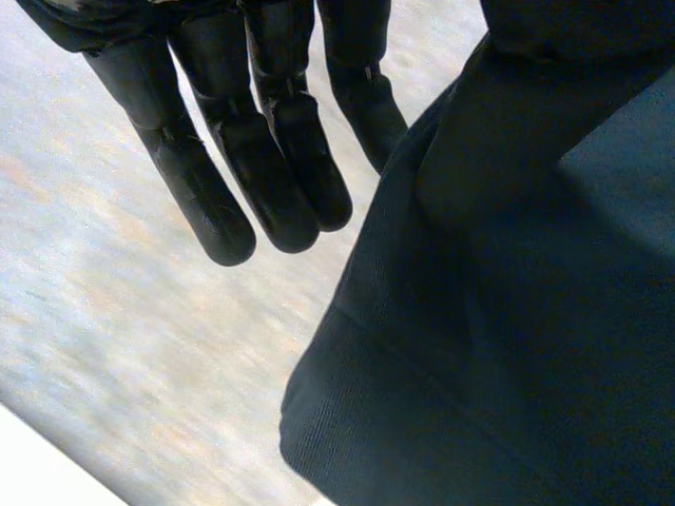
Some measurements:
The distance between the lens and the point at (222, 393) is 22 inches.
In this image, the depth of the point at (36, 276) is roughly 20 inches.
The actual distance between the point at (36, 276) and the point at (145, 186) is close to 7 inches.
The photo places the point at (30, 305) at a depth of 20 inches.
